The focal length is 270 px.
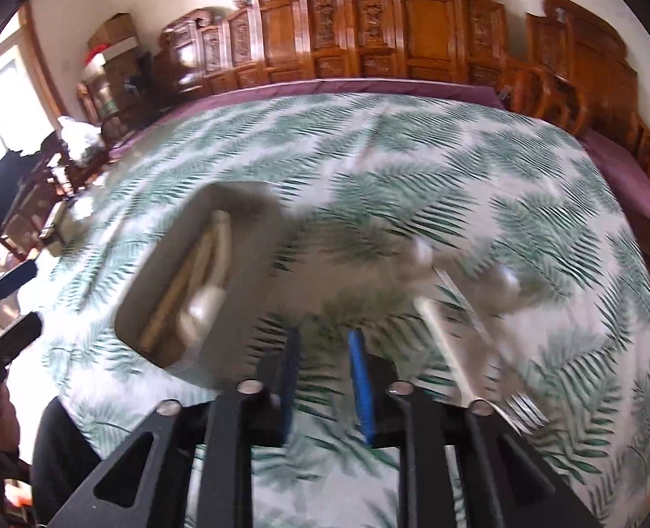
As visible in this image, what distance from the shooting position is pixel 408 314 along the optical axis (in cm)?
21.8

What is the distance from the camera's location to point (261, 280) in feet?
0.822

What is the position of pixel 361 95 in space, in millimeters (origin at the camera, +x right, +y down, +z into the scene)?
(85, -397, 538)

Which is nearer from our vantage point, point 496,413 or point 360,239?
point 496,413

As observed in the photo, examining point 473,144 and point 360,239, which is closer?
point 360,239

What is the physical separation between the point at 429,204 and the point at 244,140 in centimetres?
37.7

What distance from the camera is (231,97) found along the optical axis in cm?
112.6

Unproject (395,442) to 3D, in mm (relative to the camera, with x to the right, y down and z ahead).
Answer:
(21, 52, 64)

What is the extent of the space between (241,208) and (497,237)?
29.7 centimetres

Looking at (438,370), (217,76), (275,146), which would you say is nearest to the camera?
(438,370)

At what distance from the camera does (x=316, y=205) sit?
0.317 meters

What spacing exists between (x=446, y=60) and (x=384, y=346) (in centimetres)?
121.7

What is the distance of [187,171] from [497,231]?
1.689 ft

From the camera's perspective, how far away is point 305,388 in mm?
194

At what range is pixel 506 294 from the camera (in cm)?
19.8

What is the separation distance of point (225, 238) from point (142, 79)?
1.833 m

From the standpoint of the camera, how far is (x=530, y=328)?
0.605ft

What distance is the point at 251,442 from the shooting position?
0.197 feet

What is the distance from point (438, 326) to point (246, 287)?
166 millimetres

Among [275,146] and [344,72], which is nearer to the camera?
[275,146]

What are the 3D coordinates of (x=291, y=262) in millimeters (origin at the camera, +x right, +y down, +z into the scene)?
(-34, -2, 271)

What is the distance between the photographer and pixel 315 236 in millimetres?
287

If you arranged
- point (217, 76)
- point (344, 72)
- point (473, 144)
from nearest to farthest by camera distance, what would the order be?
1. point (473, 144)
2. point (344, 72)
3. point (217, 76)
